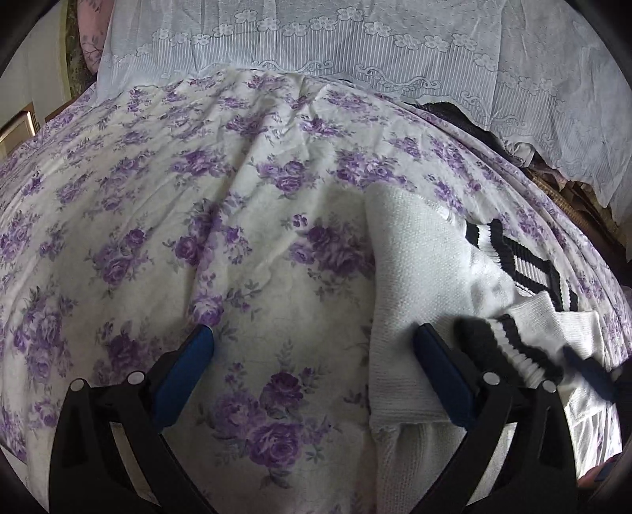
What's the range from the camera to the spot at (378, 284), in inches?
4.7 inches

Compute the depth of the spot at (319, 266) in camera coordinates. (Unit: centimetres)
13.5 centimetres

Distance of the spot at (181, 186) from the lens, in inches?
6.3 inches

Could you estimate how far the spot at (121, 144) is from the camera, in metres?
0.203 metres

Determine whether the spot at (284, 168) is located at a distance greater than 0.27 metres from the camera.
no

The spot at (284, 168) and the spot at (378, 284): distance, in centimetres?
12.4 centimetres

